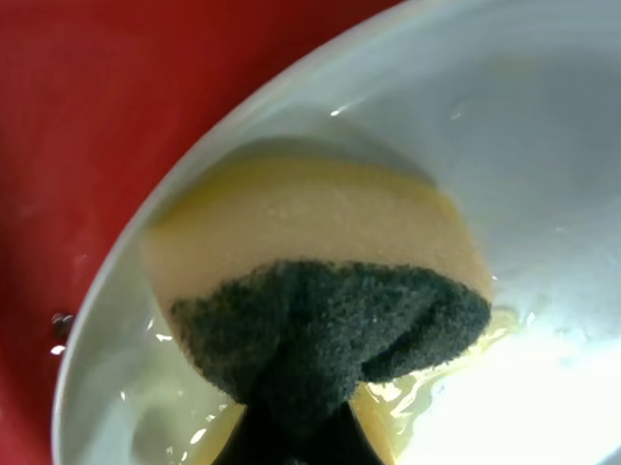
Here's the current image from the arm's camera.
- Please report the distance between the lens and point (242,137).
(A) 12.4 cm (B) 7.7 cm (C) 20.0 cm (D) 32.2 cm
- B
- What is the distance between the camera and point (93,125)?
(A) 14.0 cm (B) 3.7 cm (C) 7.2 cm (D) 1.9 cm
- C
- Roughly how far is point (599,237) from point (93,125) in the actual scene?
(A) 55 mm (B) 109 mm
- B
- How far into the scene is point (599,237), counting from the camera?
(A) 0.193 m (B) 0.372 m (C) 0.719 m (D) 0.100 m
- D
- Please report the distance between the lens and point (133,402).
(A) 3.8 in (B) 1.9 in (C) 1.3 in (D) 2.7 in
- A
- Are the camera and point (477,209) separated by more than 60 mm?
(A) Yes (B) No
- A
